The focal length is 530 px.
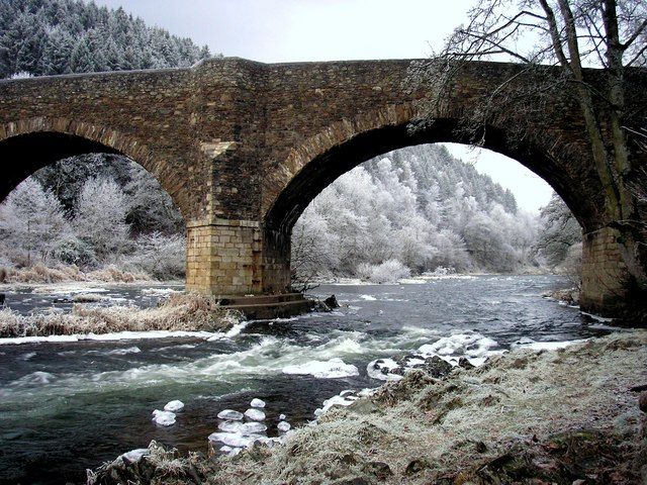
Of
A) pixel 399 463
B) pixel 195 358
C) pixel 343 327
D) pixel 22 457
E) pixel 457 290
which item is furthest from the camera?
pixel 457 290

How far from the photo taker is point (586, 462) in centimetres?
254

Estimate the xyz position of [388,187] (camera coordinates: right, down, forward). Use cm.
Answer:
(868, -733, 7075)

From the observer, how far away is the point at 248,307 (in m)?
12.8

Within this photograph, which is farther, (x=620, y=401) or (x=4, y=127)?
(x=4, y=127)

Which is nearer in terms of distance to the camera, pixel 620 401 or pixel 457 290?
pixel 620 401

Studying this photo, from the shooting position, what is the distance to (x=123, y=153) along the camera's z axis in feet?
46.8

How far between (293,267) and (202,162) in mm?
9785

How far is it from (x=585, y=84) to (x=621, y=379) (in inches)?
179

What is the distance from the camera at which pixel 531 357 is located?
5.60 m

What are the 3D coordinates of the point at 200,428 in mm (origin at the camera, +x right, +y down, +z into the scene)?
(-1083, 1644, 4688)

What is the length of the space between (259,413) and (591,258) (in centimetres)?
1115

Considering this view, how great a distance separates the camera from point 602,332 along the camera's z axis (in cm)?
1044

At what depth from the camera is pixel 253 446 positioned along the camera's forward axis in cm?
363

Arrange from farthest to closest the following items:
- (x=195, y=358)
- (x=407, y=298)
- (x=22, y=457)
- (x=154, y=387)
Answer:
(x=407, y=298) > (x=195, y=358) > (x=154, y=387) > (x=22, y=457)

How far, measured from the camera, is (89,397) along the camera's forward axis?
5.98 meters

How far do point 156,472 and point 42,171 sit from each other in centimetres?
4579

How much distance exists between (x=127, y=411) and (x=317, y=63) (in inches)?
398

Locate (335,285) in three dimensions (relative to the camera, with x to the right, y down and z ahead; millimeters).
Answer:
(743, 2747, 34000)

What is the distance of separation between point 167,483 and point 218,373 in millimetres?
4305

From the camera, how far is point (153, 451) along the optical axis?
11.3ft

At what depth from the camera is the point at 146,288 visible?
26.3m

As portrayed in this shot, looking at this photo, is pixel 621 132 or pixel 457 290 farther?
pixel 457 290
